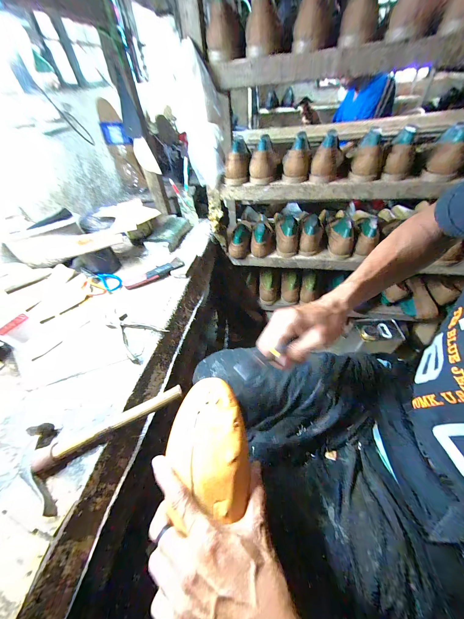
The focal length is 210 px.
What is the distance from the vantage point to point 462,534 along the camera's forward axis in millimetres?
237

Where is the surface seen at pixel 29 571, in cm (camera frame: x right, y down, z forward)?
(-25.2, 32.6, 26.4)

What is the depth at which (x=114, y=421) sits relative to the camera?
0.36m

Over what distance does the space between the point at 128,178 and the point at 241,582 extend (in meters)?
1.29

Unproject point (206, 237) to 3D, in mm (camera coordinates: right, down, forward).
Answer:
(-93, -266, 782)

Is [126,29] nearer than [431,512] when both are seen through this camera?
No

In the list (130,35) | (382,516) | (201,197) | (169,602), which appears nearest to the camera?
(169,602)

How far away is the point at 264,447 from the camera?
379 mm

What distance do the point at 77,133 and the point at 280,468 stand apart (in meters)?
1.30

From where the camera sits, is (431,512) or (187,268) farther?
(187,268)

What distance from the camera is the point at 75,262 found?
681 mm

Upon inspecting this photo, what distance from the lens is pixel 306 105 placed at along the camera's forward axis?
1.23m

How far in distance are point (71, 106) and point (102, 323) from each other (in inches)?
40.46

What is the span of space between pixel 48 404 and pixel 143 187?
38.83 inches

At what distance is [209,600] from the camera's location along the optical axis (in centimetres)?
18.4

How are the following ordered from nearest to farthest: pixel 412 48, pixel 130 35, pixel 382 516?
pixel 382 516
pixel 412 48
pixel 130 35

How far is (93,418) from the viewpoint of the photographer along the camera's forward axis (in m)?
0.38

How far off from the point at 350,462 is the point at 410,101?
2.29m

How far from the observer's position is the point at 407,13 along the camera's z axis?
1.331ft

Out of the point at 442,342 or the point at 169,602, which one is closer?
the point at 169,602

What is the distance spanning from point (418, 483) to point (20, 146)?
4.412ft

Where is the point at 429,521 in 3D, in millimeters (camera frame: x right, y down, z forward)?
(247, 264, 265)

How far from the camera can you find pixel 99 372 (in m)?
0.45
